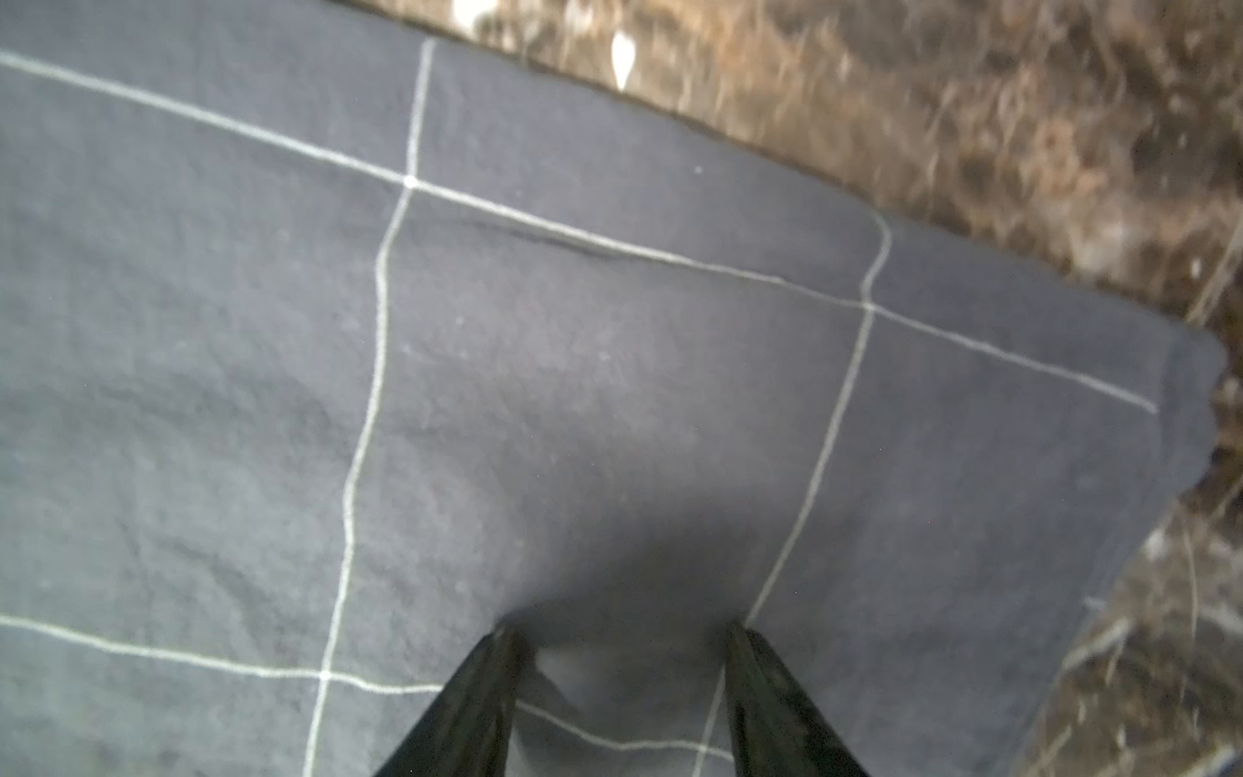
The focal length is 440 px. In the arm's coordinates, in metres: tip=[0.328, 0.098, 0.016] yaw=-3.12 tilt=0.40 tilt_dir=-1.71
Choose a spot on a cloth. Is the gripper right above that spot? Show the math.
Cloth: pixel (447, 351)
Where the gripper would land: (617, 639)
Offset right in the image ≈ -0.035 m
Offset up in the image ≈ 0.059 m
Image right, in the arm's axes = (cos(yaw), sin(yaw)) = (cos(-3.12), sin(-3.12)) = (-1.000, -0.022)
Image up, in the arm's axes = (-sin(yaw), cos(yaw)) = (0.022, -1.000)
Move = offset right × image right + offset up × image up = -0.035 × (-1.000, -0.022) + 0.059 × (0.022, -1.000) = (0.036, -0.058) m
New position = tip + move = (0.328, 0.098) + (0.036, -0.058) = (0.364, 0.040) m
Length of the move = √(0.036² + (-0.058)²) = 0.068 m
Lined up (within 0.02 m)? 0.068 ≥ 0.02, so no
